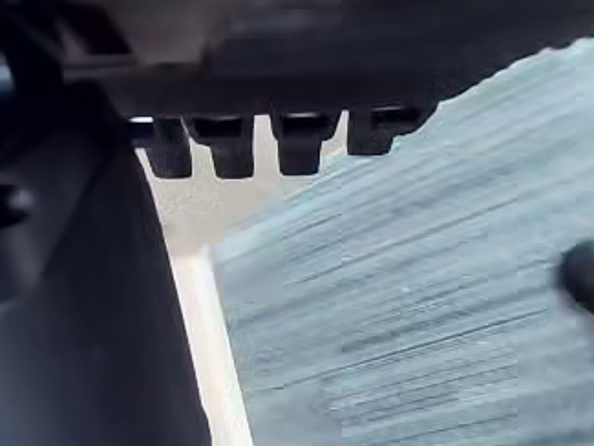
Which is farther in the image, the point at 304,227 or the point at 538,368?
the point at 304,227

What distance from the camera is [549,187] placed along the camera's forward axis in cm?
60.9

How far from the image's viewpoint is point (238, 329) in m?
0.73

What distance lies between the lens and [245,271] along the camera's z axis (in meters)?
0.74

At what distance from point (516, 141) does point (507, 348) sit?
0.22 m

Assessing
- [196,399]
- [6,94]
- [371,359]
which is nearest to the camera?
[6,94]

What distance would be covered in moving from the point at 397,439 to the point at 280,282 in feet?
0.77

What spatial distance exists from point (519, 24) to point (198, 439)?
0.213 ft

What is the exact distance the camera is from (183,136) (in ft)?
0.36

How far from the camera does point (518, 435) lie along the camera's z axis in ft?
1.90

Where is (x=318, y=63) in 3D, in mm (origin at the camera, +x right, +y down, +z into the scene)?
(3, -19, 68)

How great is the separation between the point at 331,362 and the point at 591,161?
13.83 inches

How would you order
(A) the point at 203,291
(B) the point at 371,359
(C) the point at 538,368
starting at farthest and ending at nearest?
(A) the point at 203,291 > (B) the point at 371,359 > (C) the point at 538,368

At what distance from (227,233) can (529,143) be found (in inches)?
15.09

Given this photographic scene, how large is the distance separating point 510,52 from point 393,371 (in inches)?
23.84

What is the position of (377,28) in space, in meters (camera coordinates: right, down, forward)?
(0.008, -0.021, 0.061)

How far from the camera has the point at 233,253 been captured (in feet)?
2.48

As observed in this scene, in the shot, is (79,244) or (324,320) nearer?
(79,244)

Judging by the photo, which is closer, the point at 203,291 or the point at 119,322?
the point at 119,322

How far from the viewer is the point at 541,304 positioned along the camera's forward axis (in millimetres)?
591

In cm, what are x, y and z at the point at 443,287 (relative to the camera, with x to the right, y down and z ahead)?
(16.2, 7.3, 63.3)

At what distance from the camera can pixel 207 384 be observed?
677 millimetres

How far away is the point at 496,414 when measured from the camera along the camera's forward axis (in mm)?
590
